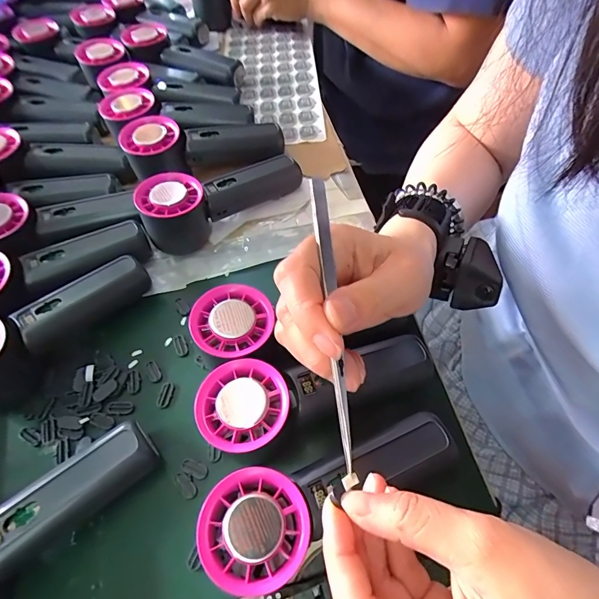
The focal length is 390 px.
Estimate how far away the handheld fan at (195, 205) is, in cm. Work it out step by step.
Edges: (144, 228), (293, 160)
Actual size ≈ 15.7 cm
Apparent size = √((293 - 144)² + (228 - 160)²) = 164 px
Distance from the camera = focal length · actual size / apparent size = 390 · 15.7 / 164 = 37.3 cm
